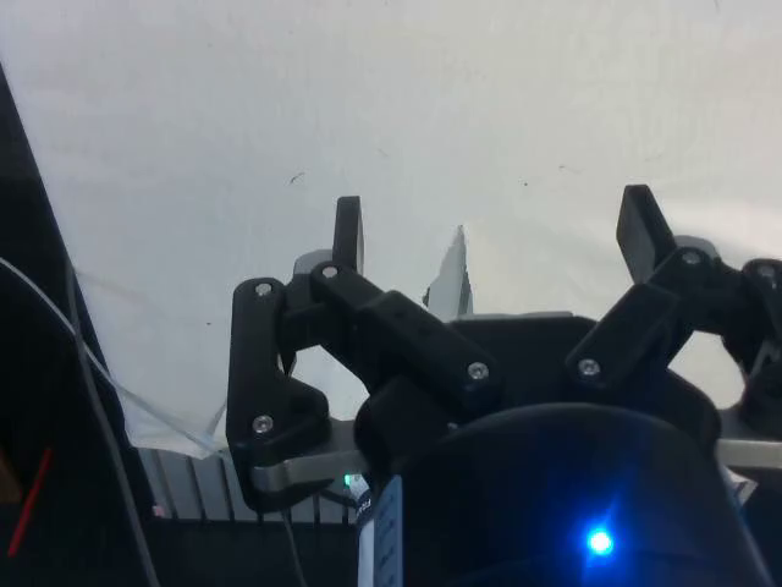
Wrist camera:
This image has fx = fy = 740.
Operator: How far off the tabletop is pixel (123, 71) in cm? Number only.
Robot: 0.0
